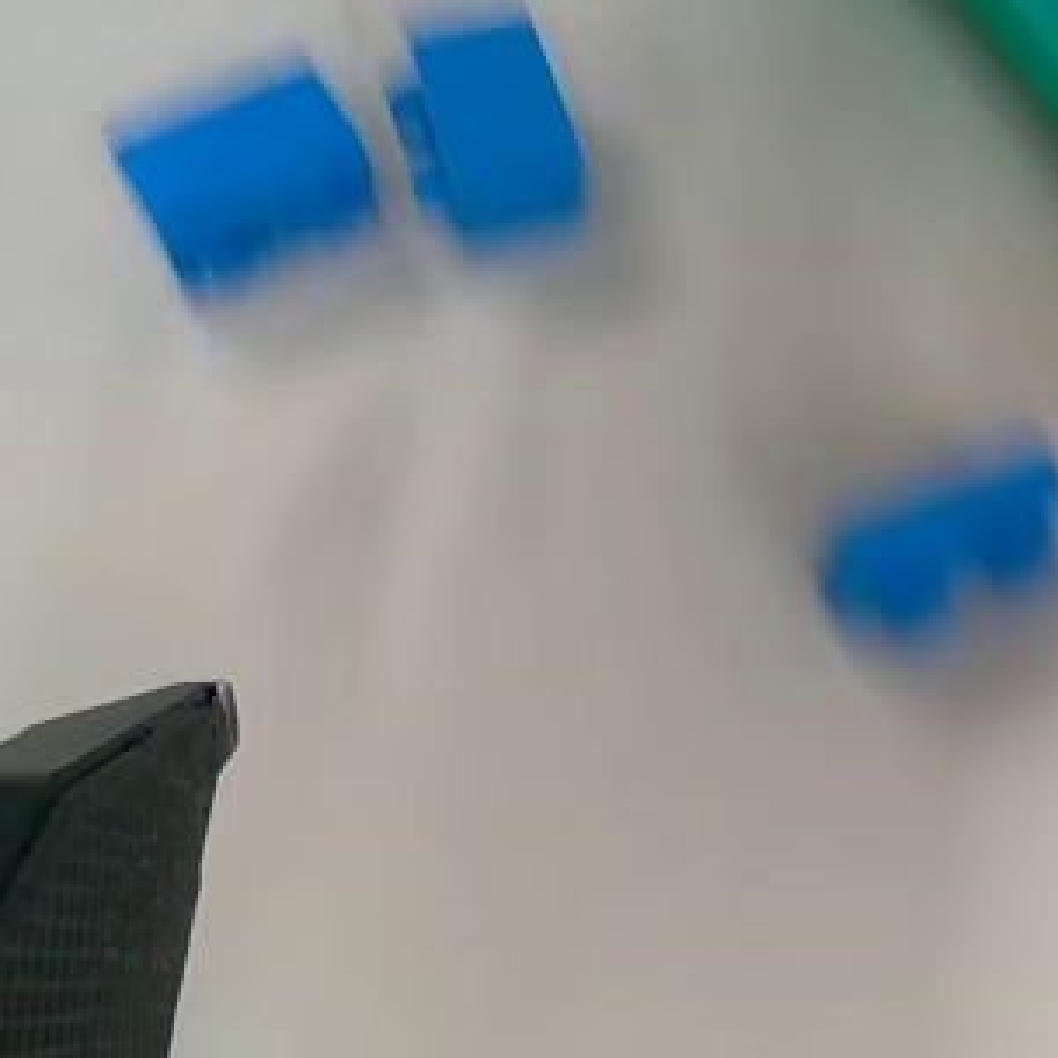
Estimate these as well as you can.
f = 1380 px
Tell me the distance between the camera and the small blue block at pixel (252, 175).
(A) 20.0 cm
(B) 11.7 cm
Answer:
A
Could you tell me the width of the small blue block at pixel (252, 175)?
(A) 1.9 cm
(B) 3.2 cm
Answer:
B
